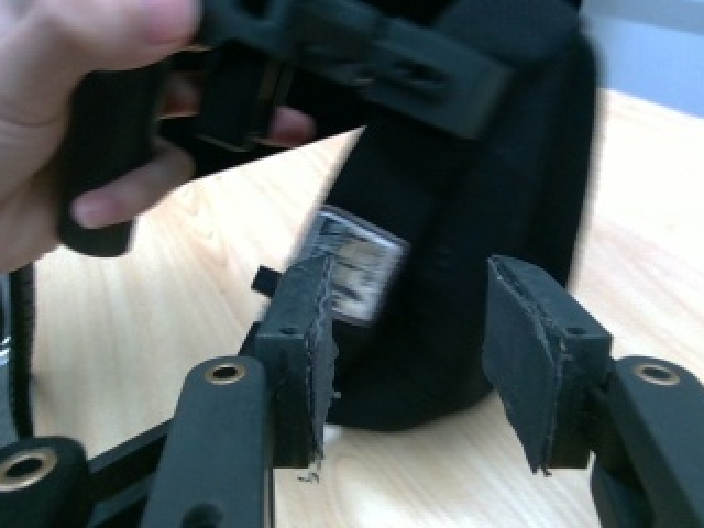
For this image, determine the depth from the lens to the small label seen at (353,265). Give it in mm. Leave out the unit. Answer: 158
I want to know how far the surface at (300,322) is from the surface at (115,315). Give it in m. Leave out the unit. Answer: 0.28
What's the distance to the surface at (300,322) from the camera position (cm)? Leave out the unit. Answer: 8
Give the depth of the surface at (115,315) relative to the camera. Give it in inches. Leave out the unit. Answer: 12
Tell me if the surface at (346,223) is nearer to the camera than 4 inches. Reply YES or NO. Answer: NO
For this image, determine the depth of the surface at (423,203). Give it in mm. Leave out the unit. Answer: 156
